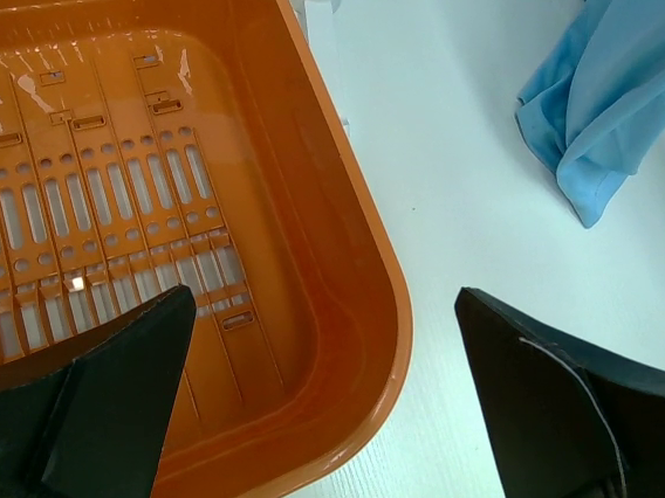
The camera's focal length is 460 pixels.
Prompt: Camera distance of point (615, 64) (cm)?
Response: 35.7

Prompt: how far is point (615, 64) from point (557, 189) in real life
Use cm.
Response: 14.5

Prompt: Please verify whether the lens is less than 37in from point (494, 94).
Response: Yes

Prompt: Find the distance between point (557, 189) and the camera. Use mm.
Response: 473

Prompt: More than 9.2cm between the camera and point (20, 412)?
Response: No

